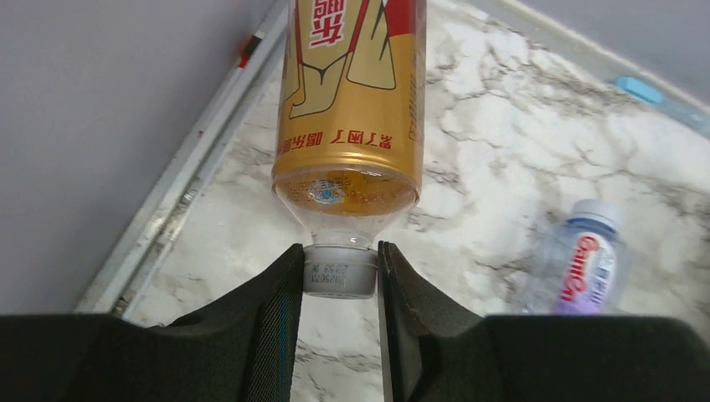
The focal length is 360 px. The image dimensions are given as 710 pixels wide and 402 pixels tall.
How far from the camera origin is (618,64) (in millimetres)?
351

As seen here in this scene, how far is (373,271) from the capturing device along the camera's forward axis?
140 millimetres

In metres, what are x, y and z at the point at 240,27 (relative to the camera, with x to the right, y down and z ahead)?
(-0.090, -0.137, 0.276)

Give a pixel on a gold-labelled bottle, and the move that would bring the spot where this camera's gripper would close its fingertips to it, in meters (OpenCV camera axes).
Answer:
(351,92), offset (0.005, -0.062, -0.010)

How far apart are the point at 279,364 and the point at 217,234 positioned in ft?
0.528

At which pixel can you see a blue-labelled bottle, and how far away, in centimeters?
[578, 260], 23.4 centimeters

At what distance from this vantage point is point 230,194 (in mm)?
247

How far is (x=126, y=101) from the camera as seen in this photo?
0.197 metres

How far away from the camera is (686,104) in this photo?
14.06 inches

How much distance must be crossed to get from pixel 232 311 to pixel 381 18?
122mm

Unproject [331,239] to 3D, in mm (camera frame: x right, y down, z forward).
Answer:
(-10, 14, 144)

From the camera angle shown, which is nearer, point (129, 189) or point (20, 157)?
point (20, 157)

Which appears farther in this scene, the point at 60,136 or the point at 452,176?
the point at 452,176

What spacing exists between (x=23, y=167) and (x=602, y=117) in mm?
413

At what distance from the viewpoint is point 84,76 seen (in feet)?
0.533

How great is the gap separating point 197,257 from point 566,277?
239mm

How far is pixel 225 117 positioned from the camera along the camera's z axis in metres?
0.263

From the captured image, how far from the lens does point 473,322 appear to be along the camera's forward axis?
2.77 inches

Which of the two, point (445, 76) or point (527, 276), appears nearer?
point (527, 276)
